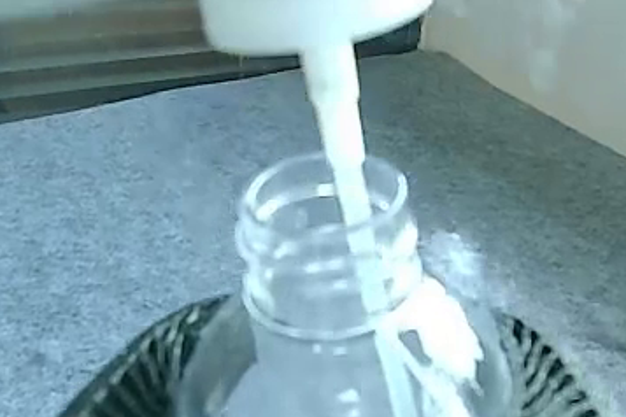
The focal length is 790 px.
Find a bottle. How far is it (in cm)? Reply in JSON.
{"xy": [344, 416], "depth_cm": 10.1}
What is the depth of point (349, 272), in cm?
10.2
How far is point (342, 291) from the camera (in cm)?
10.2
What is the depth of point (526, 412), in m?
0.098
